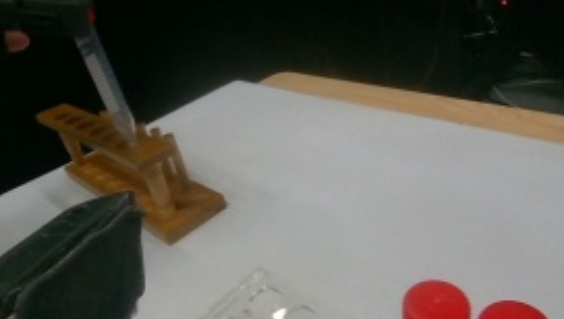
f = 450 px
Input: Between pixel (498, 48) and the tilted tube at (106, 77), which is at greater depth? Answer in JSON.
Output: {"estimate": "pixel (498, 48)"}
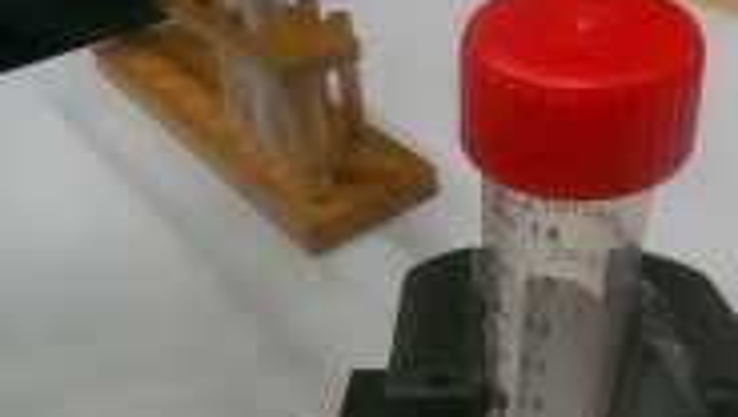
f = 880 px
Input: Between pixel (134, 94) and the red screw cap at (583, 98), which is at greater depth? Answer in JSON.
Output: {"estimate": "pixel (134, 94)"}
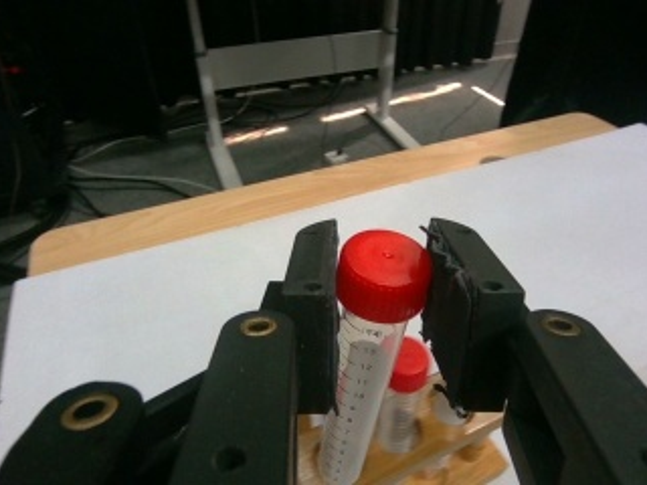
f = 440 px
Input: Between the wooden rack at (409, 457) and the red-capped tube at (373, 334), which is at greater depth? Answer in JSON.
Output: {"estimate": "wooden rack"}
